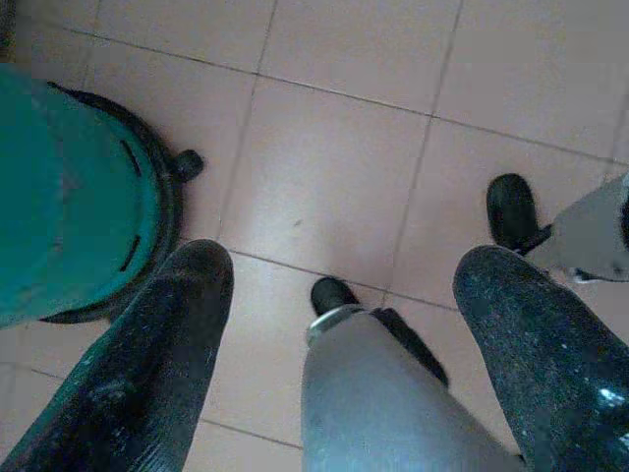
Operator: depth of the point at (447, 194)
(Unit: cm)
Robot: 64
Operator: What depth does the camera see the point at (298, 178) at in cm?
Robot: 65
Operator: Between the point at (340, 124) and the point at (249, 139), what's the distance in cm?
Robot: 15
